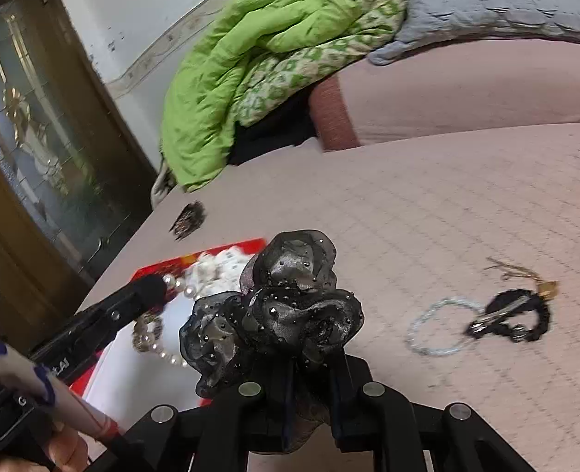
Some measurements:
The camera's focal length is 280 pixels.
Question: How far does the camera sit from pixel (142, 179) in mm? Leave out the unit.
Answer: 1135

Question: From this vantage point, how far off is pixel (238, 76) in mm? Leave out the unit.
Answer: 662

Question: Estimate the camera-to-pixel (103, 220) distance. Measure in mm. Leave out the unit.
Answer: 972

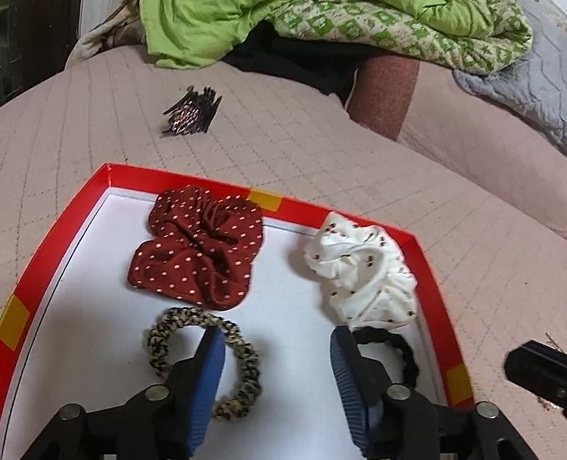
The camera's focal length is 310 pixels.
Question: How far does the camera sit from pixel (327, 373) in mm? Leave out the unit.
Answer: 158

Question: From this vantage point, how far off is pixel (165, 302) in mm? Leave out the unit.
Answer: 158

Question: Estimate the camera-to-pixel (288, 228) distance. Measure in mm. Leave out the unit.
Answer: 236

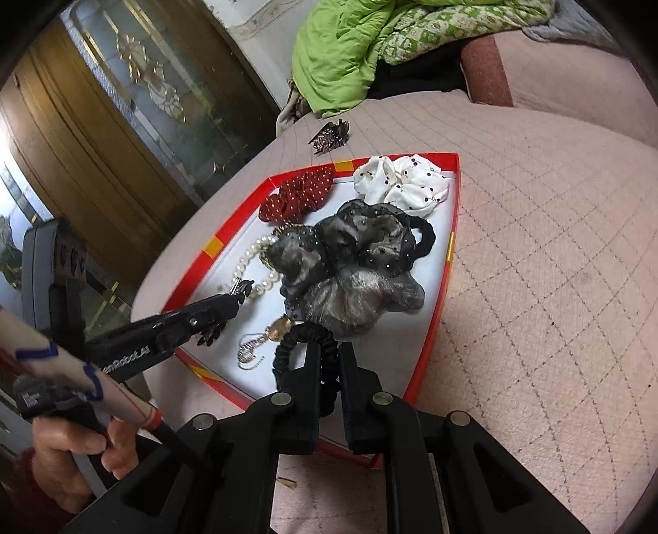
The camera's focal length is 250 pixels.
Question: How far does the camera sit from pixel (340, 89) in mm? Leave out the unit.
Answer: 472

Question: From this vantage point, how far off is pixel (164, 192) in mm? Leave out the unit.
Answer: 743

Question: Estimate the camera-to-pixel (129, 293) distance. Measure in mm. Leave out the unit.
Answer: 734

